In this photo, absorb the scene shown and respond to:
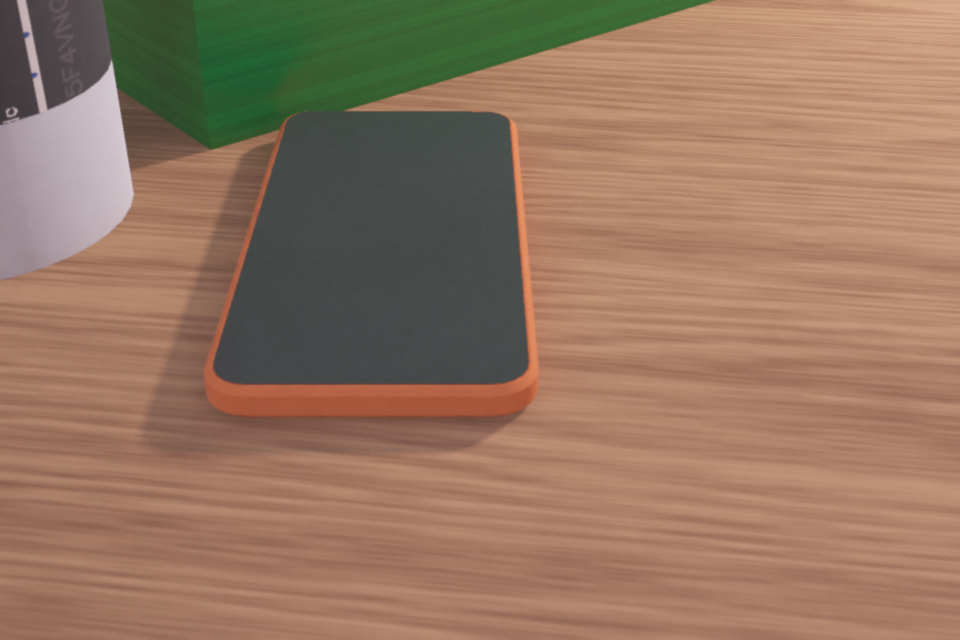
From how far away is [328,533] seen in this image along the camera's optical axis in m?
0.228

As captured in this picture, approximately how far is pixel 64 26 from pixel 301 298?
0.089 meters

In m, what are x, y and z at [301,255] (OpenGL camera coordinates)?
(-0.044, 0.016, -0.300)

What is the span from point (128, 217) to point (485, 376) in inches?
5.14

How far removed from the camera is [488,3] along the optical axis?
1.371ft

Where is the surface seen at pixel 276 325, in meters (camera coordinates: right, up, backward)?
(-0.046, -0.001, -0.273)

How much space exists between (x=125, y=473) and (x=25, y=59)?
0.108 metres

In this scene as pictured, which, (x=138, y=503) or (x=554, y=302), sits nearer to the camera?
(x=138, y=503)

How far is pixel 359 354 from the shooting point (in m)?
0.264

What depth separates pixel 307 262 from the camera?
297mm

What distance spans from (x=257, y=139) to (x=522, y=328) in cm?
14.4

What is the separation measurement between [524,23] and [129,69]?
13.7cm

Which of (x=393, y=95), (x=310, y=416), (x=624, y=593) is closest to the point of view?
(x=624, y=593)

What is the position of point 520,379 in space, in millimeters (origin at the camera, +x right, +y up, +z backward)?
(9, -13, -257)

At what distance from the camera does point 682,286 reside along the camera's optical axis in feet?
1.001

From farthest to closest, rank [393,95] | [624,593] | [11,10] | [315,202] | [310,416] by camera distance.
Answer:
[393,95], [315,202], [11,10], [310,416], [624,593]

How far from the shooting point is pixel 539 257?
0.317 metres

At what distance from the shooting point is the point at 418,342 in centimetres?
26.8

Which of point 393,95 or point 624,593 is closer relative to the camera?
point 624,593

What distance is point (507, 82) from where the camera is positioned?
0.419 meters

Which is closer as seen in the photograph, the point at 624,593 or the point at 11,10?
the point at 624,593

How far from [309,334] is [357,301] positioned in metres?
0.017

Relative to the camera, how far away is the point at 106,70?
31.6 cm
